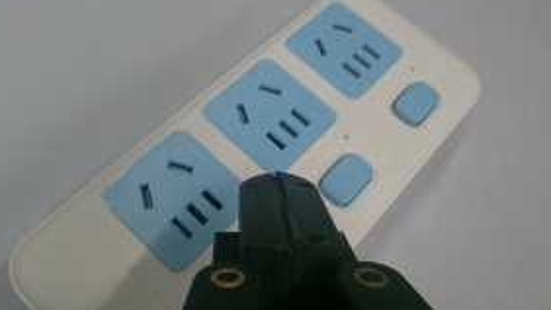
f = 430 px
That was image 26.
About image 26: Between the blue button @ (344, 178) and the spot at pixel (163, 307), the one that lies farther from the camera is the blue button @ (344, 178).
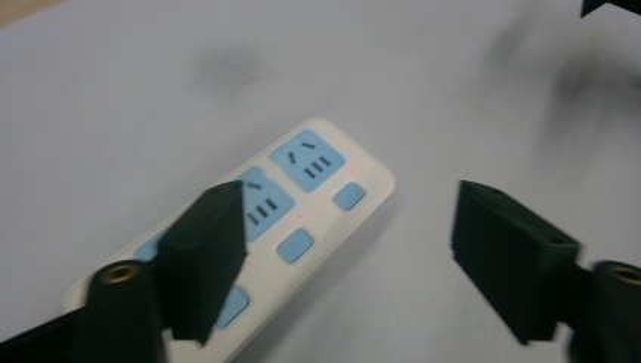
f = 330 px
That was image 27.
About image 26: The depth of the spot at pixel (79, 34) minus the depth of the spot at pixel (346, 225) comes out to 4.8 cm.
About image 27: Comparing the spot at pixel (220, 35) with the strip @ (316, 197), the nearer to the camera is the strip @ (316, 197).
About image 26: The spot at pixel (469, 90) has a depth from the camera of 16.7 cm.
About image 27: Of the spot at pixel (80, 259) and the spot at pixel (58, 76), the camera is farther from the spot at pixel (58, 76).
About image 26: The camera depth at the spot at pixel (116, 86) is 17.4 cm.
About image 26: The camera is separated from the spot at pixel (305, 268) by 7.8 cm.
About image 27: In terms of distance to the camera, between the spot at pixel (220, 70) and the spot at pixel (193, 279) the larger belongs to the spot at pixel (220, 70).
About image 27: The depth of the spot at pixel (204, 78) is 25.6 cm.
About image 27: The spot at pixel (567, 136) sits 27.4 cm from the camera.
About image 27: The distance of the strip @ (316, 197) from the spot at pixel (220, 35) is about 19.0 cm.
